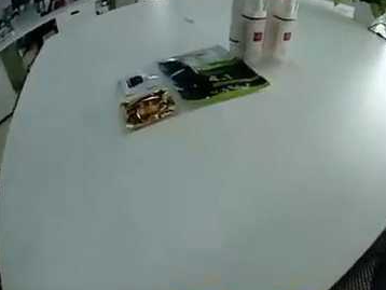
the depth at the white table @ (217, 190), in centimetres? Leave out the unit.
18.7

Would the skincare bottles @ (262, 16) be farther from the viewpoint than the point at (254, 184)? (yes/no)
yes

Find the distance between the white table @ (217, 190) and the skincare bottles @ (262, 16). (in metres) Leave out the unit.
0.254

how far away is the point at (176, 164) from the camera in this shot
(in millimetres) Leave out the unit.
210

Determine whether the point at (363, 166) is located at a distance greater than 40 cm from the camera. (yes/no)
no

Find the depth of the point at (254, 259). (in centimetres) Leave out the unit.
14.3

